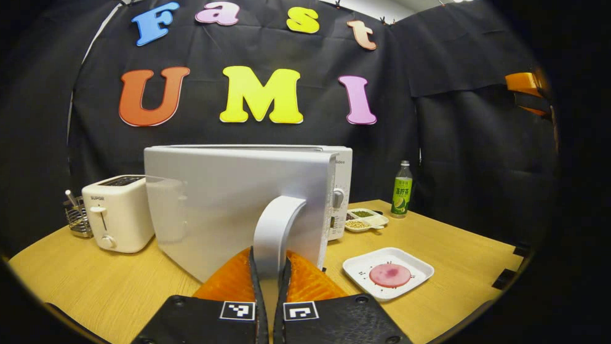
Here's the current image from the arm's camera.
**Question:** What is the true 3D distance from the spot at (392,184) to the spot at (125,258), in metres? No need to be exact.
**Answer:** Taking depth into account, the spot at (392,184) and the spot at (125,258) are 1.08 m apart.

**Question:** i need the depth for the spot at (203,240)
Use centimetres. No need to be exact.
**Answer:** The camera sees the spot at (203,240) at a depth of 19 cm.

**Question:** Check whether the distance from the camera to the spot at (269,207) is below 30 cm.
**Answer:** Yep

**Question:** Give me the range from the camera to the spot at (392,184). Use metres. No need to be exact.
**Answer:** The estimated depth of the spot at (392,184) from the camera is 0.95 m.

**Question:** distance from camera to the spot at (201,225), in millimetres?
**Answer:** The distance between the lens and the spot at (201,225) is 184 mm.

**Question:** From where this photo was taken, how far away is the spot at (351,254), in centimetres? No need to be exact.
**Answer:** Measured from the camera, the spot at (351,254) is 39 cm away.

